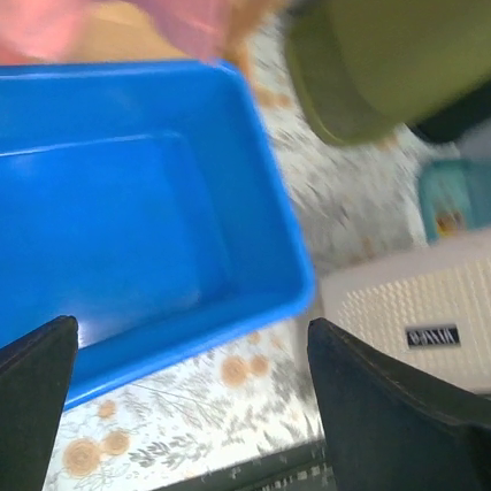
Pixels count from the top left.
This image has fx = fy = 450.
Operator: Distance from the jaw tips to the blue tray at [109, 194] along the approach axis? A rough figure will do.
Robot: 14in.
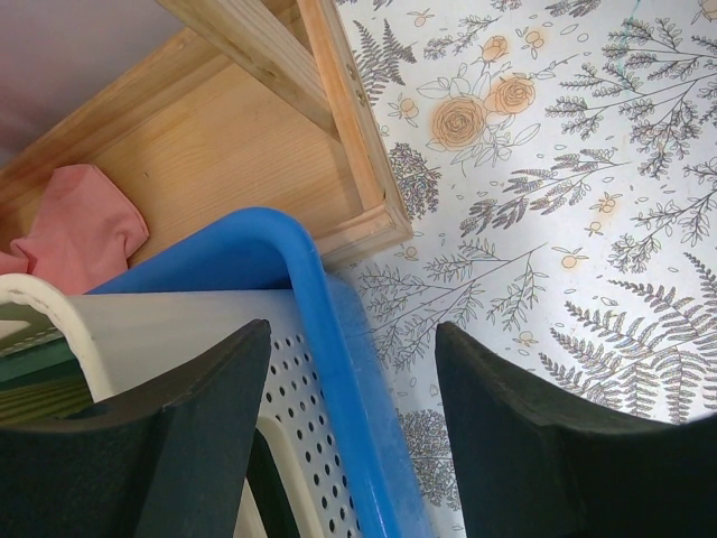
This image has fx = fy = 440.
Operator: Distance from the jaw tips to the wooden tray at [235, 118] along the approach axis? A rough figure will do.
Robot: 11in.
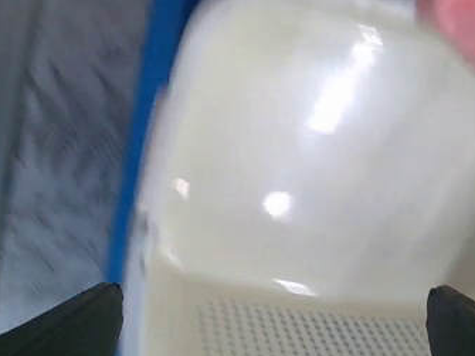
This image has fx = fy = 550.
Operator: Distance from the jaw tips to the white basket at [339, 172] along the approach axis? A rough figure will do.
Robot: 10in.
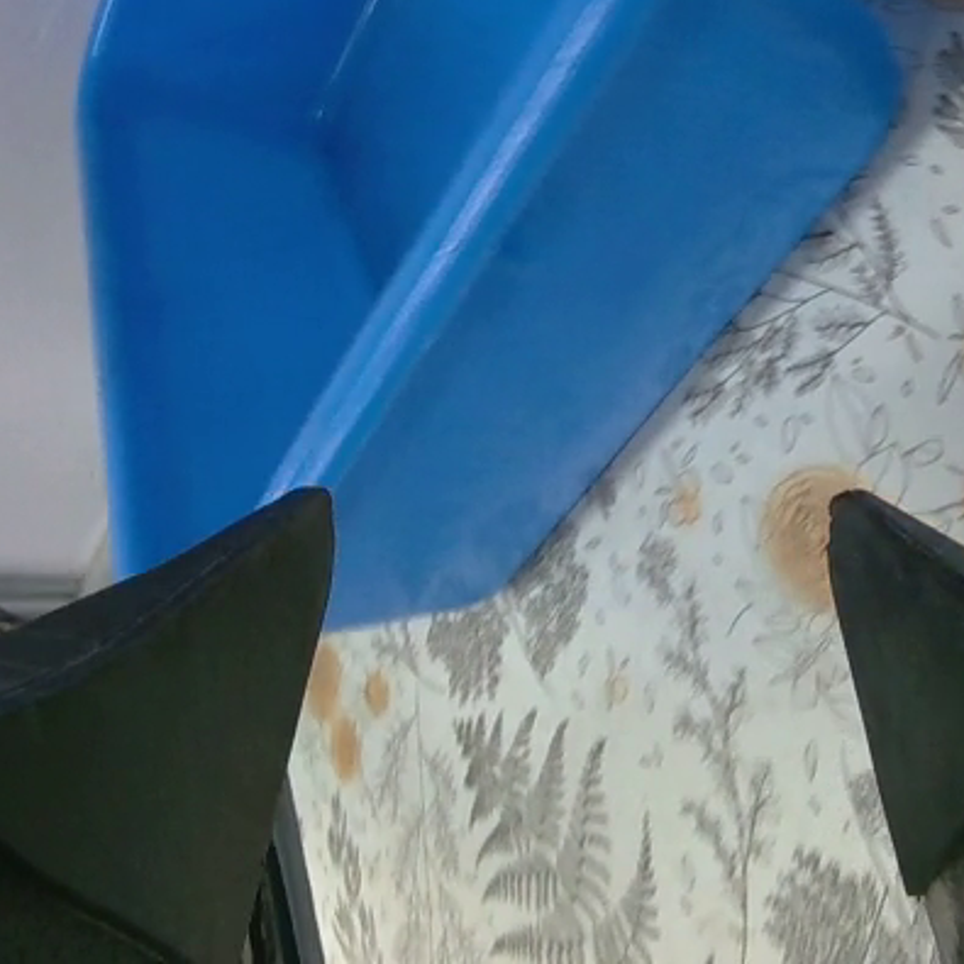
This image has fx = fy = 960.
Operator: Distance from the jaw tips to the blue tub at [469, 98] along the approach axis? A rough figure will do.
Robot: 12in.
